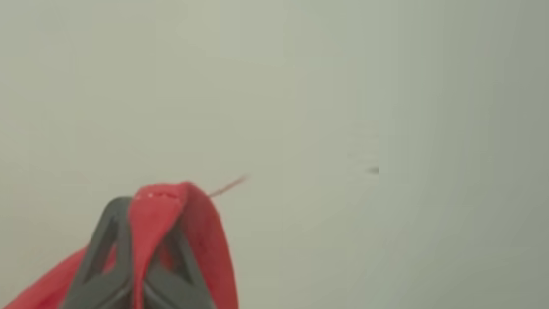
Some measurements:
Q: What's the straight distance from the spot at (287, 77) over to the spot at (270, 196)? Measure in mm.
A: They're about 102 mm apart.
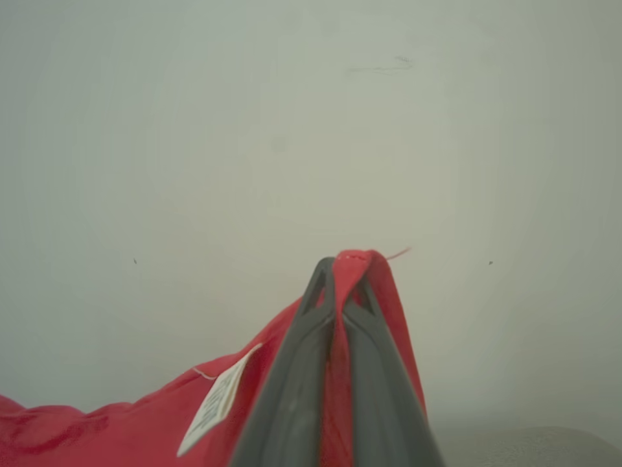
Q: What's the straight distance from the spot at (403, 28) over to the spot at (341, 111)? Measure in mm.
A: They're about 122 mm apart.
